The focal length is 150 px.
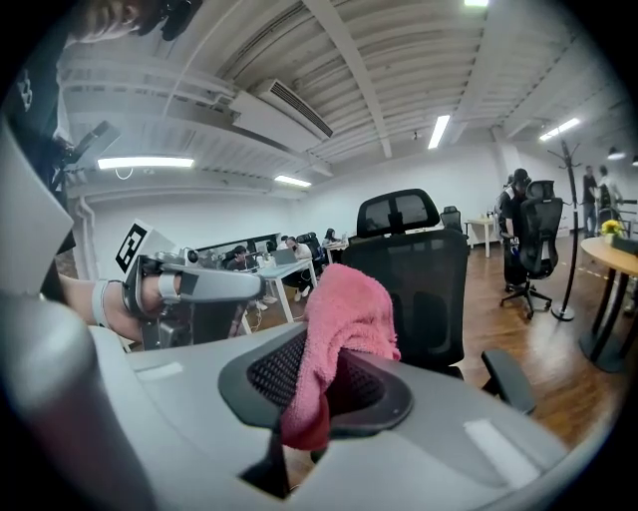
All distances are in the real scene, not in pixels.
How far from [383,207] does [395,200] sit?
0.06 meters

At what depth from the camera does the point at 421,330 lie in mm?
450

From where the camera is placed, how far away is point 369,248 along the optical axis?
623 millimetres

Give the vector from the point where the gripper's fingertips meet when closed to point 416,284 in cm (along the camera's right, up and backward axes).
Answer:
(36.9, -7.2, -39.3)

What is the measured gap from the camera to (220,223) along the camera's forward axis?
305.7 centimetres

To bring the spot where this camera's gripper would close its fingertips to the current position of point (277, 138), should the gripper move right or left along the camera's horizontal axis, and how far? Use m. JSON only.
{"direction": "left", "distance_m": 0.621}

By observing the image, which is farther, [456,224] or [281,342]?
[456,224]

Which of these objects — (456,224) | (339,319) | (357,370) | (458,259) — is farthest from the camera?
(456,224)

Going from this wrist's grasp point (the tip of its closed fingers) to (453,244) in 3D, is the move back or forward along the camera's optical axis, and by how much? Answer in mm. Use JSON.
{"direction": "forward", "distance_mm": 336}

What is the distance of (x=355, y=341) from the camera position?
0.270ft

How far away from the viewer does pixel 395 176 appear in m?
3.26

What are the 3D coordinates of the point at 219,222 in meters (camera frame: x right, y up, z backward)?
(-2.273, 0.677, -3.031)

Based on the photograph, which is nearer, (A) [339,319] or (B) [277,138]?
(A) [339,319]

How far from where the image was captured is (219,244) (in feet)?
9.92

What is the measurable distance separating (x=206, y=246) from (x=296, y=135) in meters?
2.78

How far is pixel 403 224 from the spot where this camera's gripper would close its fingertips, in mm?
612

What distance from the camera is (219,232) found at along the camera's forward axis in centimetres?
302.8

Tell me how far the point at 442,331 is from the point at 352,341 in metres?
0.58

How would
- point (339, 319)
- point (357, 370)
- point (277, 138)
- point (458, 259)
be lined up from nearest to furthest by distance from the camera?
point (357, 370) < point (339, 319) < point (458, 259) < point (277, 138)

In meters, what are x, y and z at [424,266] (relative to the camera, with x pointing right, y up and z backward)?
(0.393, -0.057, -0.495)

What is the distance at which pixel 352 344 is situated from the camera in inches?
3.18

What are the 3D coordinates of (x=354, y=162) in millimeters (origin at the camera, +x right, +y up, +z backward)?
(944, 2419, -3654)

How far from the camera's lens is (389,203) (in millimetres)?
582

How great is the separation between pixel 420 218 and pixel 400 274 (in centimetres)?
23.9

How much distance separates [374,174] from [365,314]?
13.803ft

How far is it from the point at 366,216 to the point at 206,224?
3.45 metres
